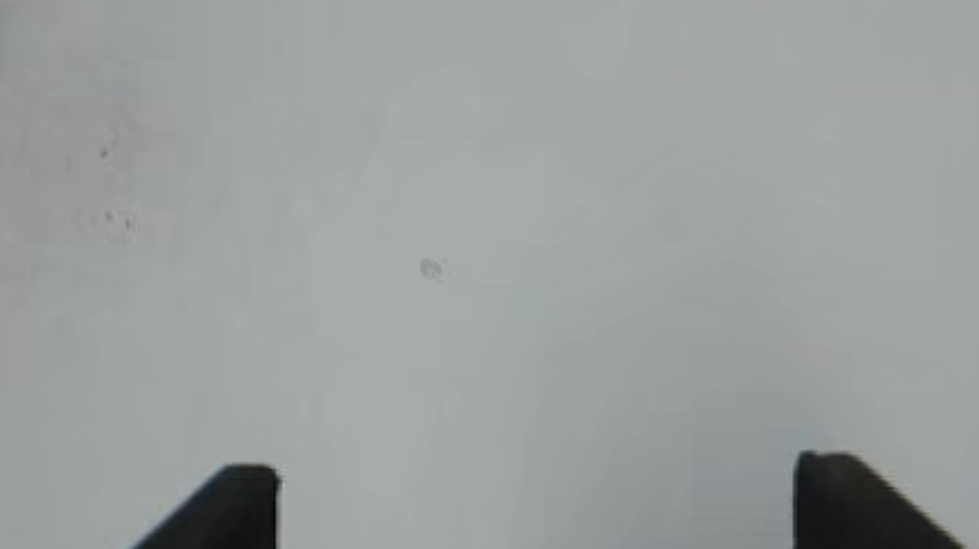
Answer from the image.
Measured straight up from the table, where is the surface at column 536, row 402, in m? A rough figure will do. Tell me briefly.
Its height is 0.00 m.
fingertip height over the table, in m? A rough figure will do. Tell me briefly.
I'd estimate 0.22 m.
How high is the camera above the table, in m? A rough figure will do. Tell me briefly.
The camera is at 0.33 m.
